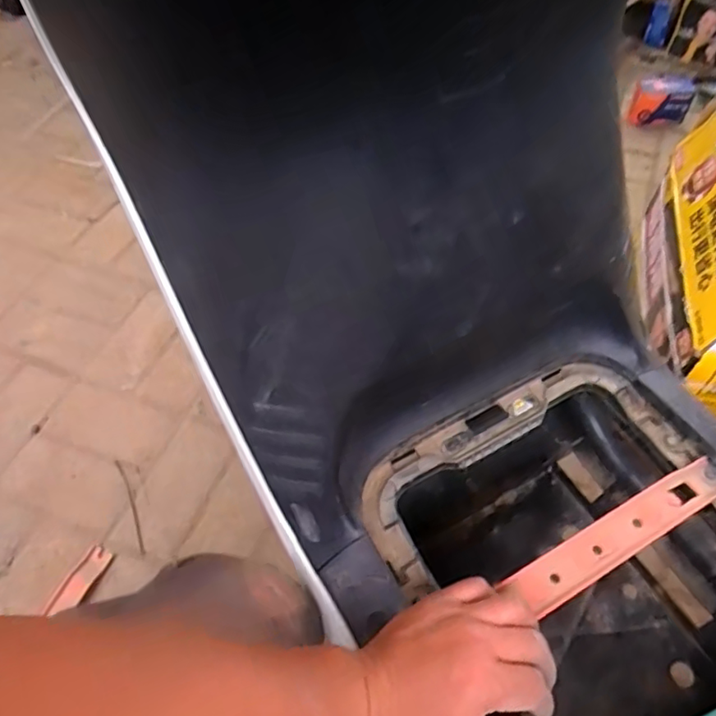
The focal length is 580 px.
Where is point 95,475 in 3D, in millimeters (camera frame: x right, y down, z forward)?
(-371, 167, 844)

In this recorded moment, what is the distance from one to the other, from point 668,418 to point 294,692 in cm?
36.6

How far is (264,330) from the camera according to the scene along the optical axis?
374mm

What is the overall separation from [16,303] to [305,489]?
32.56 inches

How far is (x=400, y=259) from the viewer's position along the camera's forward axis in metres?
0.357

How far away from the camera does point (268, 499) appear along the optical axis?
458mm

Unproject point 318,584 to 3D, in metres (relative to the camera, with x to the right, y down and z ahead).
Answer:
(-0.031, 0.177, 0.457)

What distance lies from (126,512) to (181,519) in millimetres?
76

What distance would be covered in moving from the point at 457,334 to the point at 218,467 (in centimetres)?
53.6

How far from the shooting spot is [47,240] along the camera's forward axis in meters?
1.171

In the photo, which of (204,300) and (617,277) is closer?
(204,300)

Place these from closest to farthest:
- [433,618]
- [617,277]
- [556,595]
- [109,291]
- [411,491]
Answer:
1. [433,618]
2. [556,595]
3. [617,277]
4. [411,491]
5. [109,291]

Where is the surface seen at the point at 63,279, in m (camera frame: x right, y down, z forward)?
(-0.525, -0.141, 1.063)

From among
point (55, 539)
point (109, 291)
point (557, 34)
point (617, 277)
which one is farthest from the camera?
point (109, 291)

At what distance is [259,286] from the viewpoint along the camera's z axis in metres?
0.356

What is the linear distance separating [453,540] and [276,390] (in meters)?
0.310

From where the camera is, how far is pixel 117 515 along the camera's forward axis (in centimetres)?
80.0

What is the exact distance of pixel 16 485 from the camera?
842mm

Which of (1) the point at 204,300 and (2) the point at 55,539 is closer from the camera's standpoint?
(1) the point at 204,300

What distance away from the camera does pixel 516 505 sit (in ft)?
2.042

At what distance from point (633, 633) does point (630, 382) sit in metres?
0.239

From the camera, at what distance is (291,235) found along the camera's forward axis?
13.46 inches
